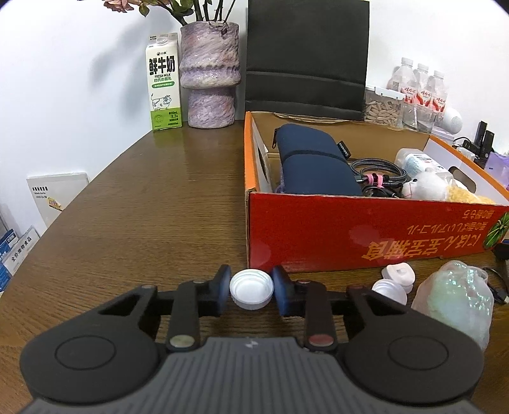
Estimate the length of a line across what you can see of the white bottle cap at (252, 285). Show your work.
Actual size ≈ 2.4 cm
Edges: (252, 268), (252, 310)
Apparent size = 310 - 268 = 42 px
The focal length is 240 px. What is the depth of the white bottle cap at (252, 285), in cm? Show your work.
Depth = focal length · actual size / apparent size = 240 · 2.4 / 42 = 13.7 cm
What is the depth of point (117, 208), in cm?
24.3
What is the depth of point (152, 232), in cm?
21.2
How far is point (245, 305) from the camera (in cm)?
12.4
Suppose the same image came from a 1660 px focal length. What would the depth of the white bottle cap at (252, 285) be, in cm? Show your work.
Depth = focal length · actual size / apparent size = 1660 · 2.4 / 42 = 94.9 cm
